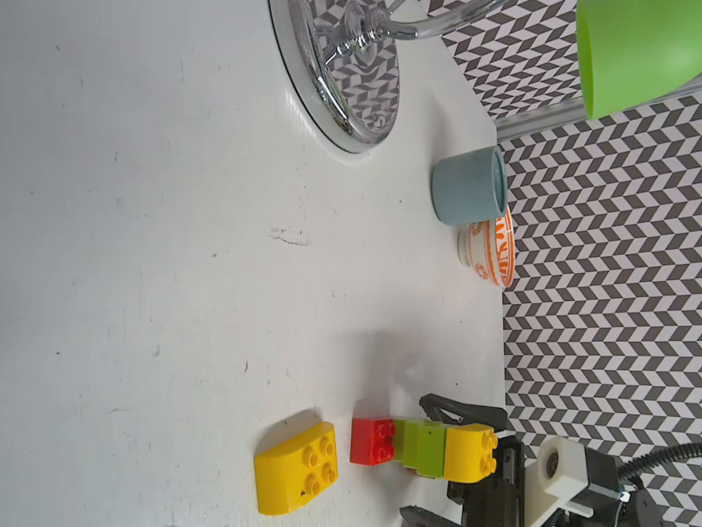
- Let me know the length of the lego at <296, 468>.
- I make the lego at <296, 468> about 5.4 centimetres.
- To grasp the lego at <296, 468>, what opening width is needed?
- Best guess: 3.8 centimetres.
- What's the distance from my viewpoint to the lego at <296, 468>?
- It's roughly 23.9 centimetres from the lens.
